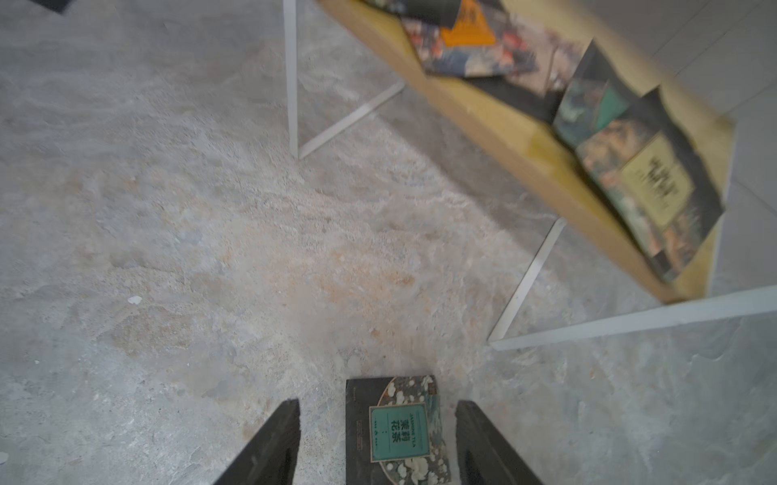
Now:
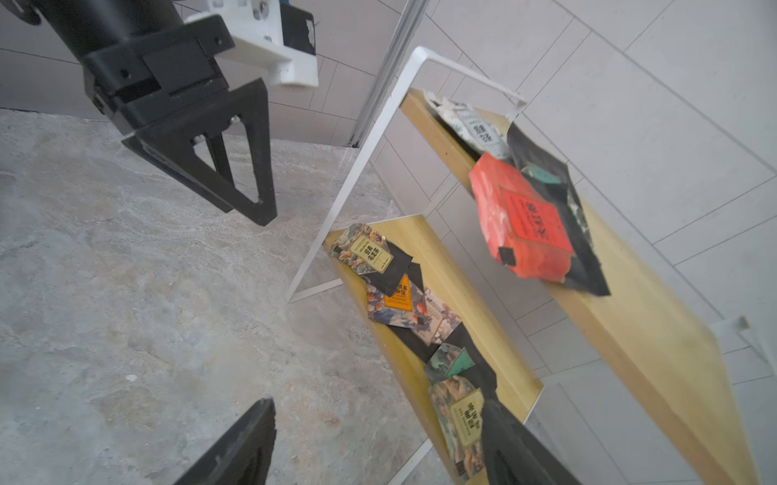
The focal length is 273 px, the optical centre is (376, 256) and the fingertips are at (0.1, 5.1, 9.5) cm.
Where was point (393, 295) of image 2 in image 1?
[455, 27]
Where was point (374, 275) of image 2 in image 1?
[411, 1]
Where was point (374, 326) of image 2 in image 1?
[439, 89]
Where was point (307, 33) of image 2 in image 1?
out of view
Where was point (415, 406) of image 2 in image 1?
[554, 194]
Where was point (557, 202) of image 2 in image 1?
out of view
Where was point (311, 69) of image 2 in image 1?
out of view
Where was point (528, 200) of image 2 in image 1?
out of view
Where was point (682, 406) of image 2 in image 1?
out of view
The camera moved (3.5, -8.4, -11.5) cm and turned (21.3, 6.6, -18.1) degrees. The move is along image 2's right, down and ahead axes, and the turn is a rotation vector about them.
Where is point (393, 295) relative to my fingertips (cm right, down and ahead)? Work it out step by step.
Same point in image 1: (455, 27)
Lens distortion: small, but non-square pixels can throw off triangulation
Depth by eye ≈ 31.5 cm
Right of the camera ≈ 1.9 cm
Down from the camera ≈ 4.1 cm
Offset = (right, down, depth) − fingertips = (1.9, 4.1, 31.5) − (0.1, 5.1, 9.5) = (1.8, -1.0, 22.0) cm
If I closed now, would that point be between the fingertips? no
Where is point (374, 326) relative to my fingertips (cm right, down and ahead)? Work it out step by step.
Same point in image 1: (439, 89)
Lens distortion: small, but non-square pixels can throw off triangulation
Depth by eye ≈ 29.2 cm
Right of the camera ≈ -0.3 cm
Down from the camera ≈ 7.0 cm
Offset = (right, down, depth) − fingertips = (-0.3, 7.0, 29.2) − (0.1, 5.1, 9.5) = (-0.4, 1.9, 19.7) cm
If I closed now, would that point be between the fingertips? no
